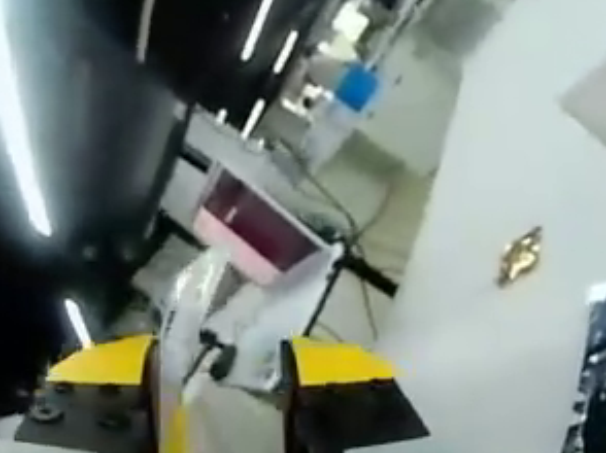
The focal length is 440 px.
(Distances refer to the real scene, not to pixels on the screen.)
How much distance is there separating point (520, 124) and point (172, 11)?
385.7 centimetres

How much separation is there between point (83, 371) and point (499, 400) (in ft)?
1.231

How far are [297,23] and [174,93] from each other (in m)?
5.030

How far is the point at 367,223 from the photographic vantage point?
383.4cm

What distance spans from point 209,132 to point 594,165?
449.7 cm

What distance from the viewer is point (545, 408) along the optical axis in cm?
29.3

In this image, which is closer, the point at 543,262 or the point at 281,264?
the point at 543,262

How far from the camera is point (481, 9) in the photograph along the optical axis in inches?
66.60

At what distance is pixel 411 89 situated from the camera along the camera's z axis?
260.6 cm

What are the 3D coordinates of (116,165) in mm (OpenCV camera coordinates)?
(-340, -106, 742)

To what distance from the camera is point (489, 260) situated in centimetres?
52.4

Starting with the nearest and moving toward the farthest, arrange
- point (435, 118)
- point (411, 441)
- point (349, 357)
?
point (411, 441) → point (349, 357) → point (435, 118)

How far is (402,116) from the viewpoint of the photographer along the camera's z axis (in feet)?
9.205

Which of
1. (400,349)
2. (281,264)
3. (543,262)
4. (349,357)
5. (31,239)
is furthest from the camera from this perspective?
(31,239)

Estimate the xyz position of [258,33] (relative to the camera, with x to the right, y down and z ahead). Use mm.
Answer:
(-500, -2362, 4992)

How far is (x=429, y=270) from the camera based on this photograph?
0.677 m

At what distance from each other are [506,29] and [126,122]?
2.928 ft

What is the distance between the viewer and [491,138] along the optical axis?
719mm

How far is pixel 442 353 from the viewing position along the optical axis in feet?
1.631

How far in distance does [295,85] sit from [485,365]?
5066mm

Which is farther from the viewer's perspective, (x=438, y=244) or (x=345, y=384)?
(x=438, y=244)

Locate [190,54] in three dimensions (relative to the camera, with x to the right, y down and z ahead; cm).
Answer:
(-120.7, -188.1, 440.7)

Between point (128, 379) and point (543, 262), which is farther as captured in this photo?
point (543, 262)
